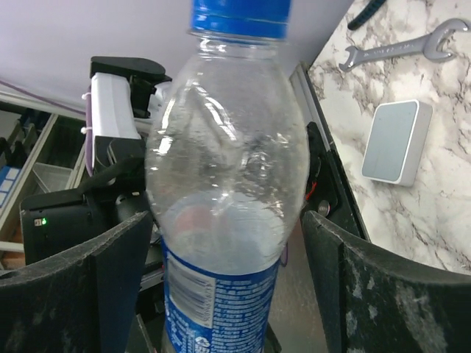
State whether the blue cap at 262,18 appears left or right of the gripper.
Right.

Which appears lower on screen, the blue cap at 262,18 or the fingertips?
The fingertips.

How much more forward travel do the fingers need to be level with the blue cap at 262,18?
9 mm.

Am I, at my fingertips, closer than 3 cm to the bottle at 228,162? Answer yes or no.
No.

